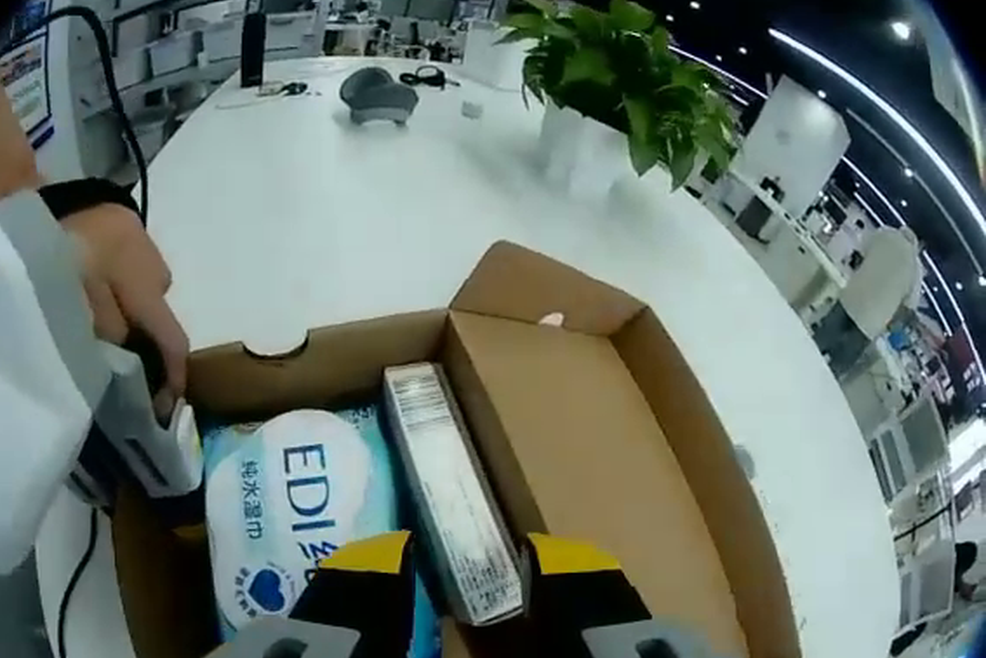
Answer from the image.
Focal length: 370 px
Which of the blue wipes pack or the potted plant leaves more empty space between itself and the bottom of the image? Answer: the potted plant
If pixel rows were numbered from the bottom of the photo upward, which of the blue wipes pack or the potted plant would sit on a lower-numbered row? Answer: the blue wipes pack
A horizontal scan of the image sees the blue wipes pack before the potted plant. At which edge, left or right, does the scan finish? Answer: right
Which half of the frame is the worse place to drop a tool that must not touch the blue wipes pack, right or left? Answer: left
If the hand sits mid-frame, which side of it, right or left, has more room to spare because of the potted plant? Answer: left
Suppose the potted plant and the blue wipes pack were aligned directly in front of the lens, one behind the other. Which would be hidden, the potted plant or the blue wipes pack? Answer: the potted plant
